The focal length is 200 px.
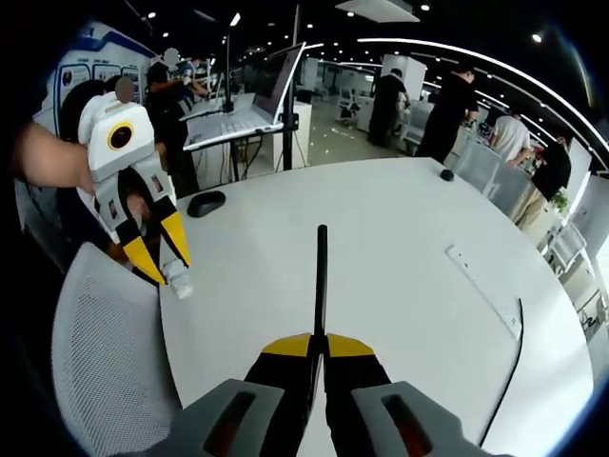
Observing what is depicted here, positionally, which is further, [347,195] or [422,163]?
[422,163]

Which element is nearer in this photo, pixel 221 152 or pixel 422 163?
pixel 422 163

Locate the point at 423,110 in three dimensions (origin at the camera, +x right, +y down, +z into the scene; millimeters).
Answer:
(1453, -1629, 1939)

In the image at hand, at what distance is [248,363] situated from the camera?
0.720 ft

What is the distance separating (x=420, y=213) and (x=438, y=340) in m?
0.351

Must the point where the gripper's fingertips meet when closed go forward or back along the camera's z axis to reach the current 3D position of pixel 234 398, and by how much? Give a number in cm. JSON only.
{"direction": "back", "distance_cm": 8.0}

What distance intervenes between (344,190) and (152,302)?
51.7cm

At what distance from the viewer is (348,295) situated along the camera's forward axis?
0.310m

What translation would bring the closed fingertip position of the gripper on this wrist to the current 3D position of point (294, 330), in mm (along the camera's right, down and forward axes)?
(-28, 71, 136)

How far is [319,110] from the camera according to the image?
4787mm

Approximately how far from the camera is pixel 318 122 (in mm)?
4011

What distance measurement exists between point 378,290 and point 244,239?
265 mm

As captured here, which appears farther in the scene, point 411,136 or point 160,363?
point 411,136

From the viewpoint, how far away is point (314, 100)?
490.4 centimetres

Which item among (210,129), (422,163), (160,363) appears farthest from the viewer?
(422,163)

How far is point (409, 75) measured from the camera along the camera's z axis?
352.3 cm

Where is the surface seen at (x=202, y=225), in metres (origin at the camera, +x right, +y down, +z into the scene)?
(-0.239, -0.025, 0.394)

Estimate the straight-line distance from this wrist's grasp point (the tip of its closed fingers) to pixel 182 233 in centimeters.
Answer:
13.7

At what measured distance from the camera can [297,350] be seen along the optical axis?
82 mm

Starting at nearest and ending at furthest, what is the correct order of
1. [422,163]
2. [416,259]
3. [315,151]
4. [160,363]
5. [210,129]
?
[160,363] < [416,259] < [210,129] < [422,163] < [315,151]

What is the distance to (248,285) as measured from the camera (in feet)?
1.010

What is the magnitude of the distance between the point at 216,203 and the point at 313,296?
305 mm

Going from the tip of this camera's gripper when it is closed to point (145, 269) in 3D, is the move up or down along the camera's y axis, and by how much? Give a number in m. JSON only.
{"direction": "up", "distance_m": 0.034}

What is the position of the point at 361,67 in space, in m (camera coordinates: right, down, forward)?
(1.369, -4.710, 4.000)

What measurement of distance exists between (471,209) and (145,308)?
952 millimetres

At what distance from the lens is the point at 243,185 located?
51.4cm

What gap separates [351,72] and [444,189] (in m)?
5.558
